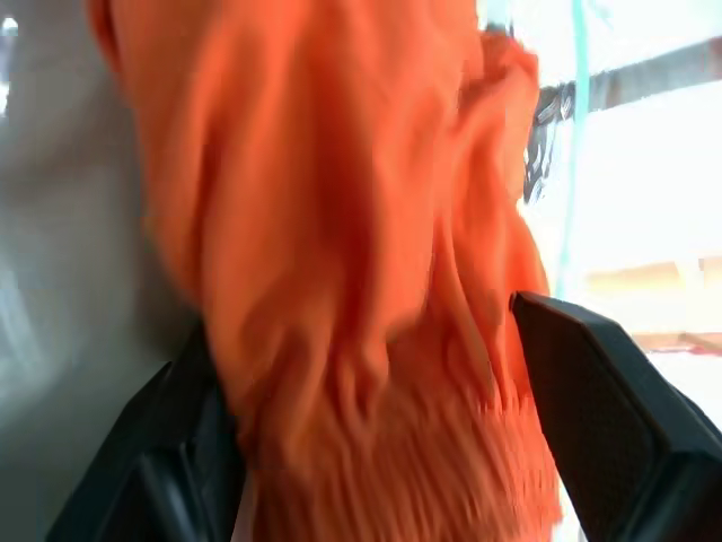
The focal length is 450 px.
what is distance of pixel (403, 367) to the camera
(A) 18.7 centimeters
(B) 8.5 centimeters
=> (B) 8.5 centimeters
Estimate how far the orange cloth at (340, 226) lies from pixel (238, 29) in the physical scene.
(A) 5.2 centimeters
(B) 2.0 centimeters
(C) 3.2 centimeters
(D) 1.2 centimeters
=> (C) 3.2 centimeters
Need depth of pixel (238, 29) from the camera.
(A) 6.3 centimeters
(B) 10.9 centimeters
(C) 33.5 centimeters
(D) 19.1 centimeters
=> (A) 6.3 centimeters
If I'm looking through this camera, how far away is the orange cloth at (340, 226)?
(A) 7.3 centimeters
(B) 4.2 centimeters
=> (A) 7.3 centimeters
